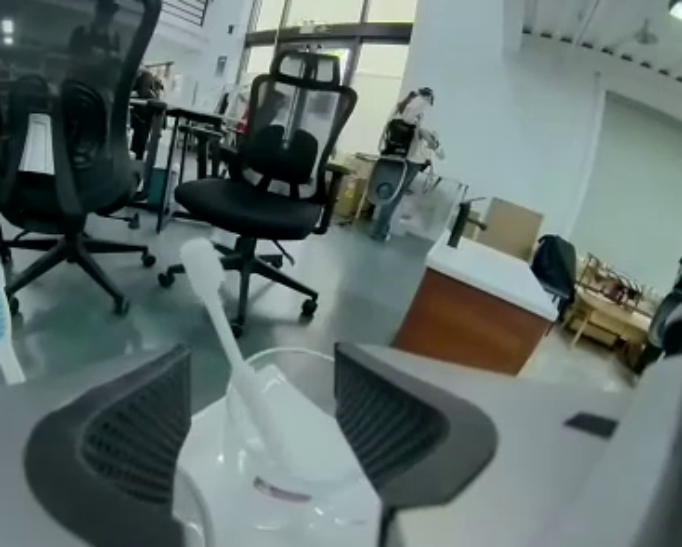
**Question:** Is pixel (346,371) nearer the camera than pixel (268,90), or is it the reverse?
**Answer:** pixel (346,371)

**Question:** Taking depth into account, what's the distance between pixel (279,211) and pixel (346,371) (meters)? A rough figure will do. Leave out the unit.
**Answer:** 0.91

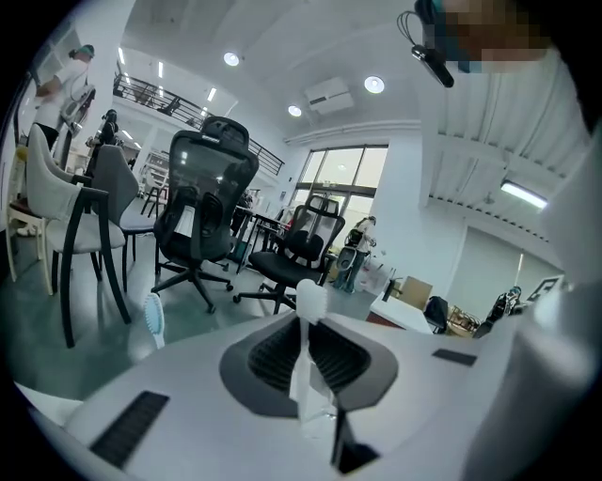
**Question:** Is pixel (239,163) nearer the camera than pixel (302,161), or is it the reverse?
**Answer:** pixel (239,163)

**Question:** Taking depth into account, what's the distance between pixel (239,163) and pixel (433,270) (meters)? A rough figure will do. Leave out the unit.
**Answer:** 3.66

